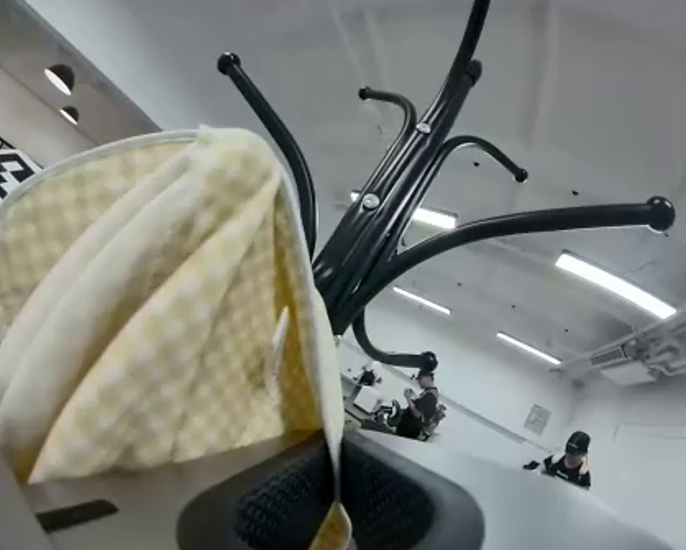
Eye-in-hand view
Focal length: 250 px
**Question:** I'd like the distance from the camera to point <453, 278>.
[A] 14.4 ft
[B] 51.1 ft
[C] 27.2 ft
[D] 7.7 ft
**Answer:** [A]

**Question:** So how far is point <304, 91> from point <516, 265>?
[A] 18.9 ft
[B] 4.4 ft
[C] 11.6 ft
[D] 7.1 ft
**Answer:** [C]

**Question:** How far is point <516, 265> from where the picture was taken?
[A] 10.2 ft
[B] 14.7 ft
**Answer:** [A]

